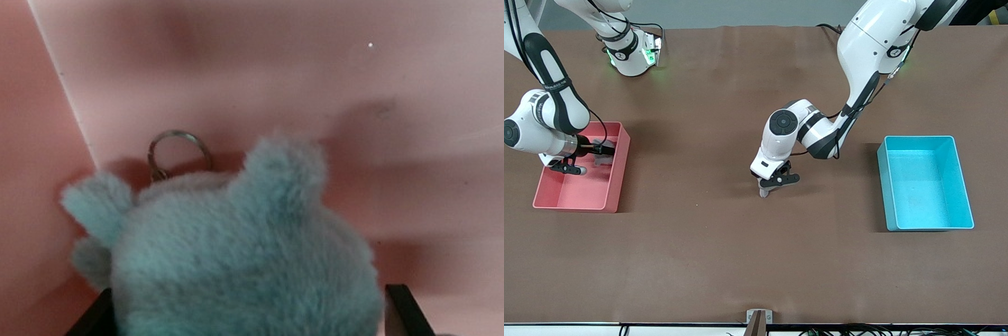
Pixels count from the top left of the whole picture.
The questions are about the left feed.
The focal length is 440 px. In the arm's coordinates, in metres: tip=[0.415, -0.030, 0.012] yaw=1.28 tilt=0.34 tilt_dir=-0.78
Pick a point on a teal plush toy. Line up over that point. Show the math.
Teal plush toy: at (244, 297)
Spot straight below the gripper: (264, 265)
Offset right in the image ~ 0.006 m, after correcting for the viewing angle (in raw pixels, the point is left of the landing spot)
Offset up in the image ~ 0.038 m, after correcting for the viewing angle (in raw pixels, the point is below the landing spot)
Image right, in the arm's axes = (cos(yaw), sin(yaw)) = (cos(1.28), sin(1.28)) = (0.287, 0.958)
Image up, in the arm's axes = (-sin(yaw), cos(yaw)) = (-0.958, 0.287)
Move = offset right * image right + offset up * image up = 0.006 * (0.287, 0.958) + 0.038 * (-0.958, 0.287) = (-0.035, 0.017) m
Goal = tip + move = (0.415, -0.030) + (-0.035, 0.017) = (0.380, -0.013) m
Length of the move = sqrt((-0.035)**2 + 0.017**2) = 0.039 m
Already lined up (within 0.02 m)? 0.039 >= 0.02, so no
